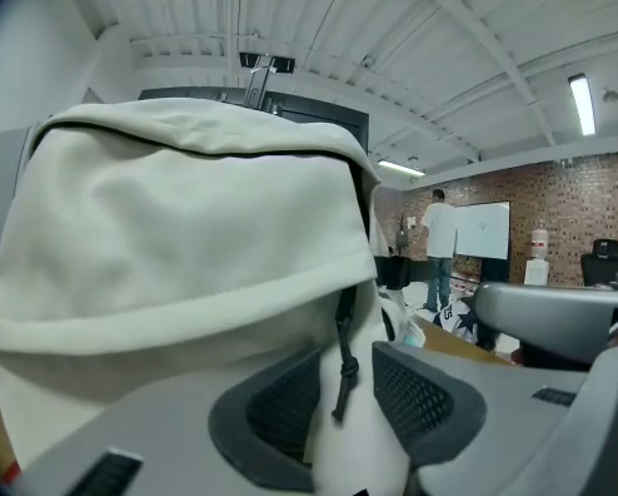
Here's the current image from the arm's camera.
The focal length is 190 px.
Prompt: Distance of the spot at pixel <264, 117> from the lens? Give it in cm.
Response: about 15.5cm

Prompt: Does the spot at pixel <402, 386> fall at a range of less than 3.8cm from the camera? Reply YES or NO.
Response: NO

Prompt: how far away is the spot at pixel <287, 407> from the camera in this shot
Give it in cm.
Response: about 7.1cm

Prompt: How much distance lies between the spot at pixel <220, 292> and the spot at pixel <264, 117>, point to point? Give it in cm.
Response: about 15.6cm

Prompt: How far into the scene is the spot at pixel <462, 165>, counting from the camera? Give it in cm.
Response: about 339.2cm

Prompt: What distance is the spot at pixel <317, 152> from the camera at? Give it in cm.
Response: about 13.6cm

